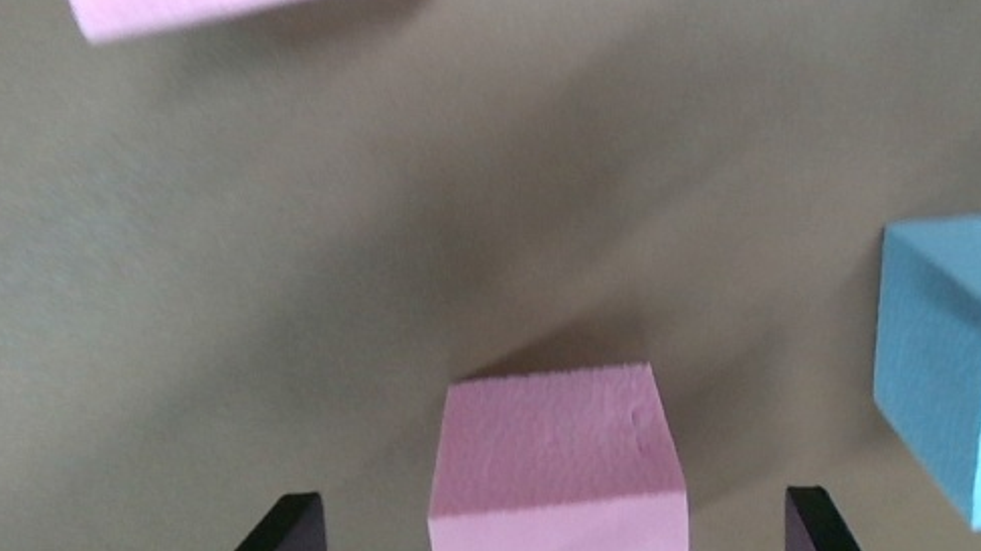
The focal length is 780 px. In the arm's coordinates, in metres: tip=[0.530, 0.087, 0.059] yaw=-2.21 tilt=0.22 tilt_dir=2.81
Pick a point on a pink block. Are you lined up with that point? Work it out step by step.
Pink block: pixel (560, 507)
Where the gripper would land: (553, 353)
Gap right in the picture ≈ 0.000 m
Gap up in the picture ≈ -0.009 m
Picture right, in the arm's axes = (cos(yaw), sin(yaw)) = (cos(-2.21), sin(-2.21)) = (-0.597, -0.803)
Picture up, in the arm's axes = (-sin(yaw), cos(yaw)) = (0.803, -0.597)
Move = gap right × picture right + gap up × picture up = 0.000 × (-0.597, -0.803) + (-0.009) × (0.803, -0.597) = (-0.007, 0.005) m
New position = tip + move = (0.530, 0.087) + (-0.007, 0.005) = (0.523, 0.092) m
Distance to move = √((-0.007)² + 0.005²) = 0.009 m
Lined up (within 0.02 m)? 0.009 < 0.02, so yes
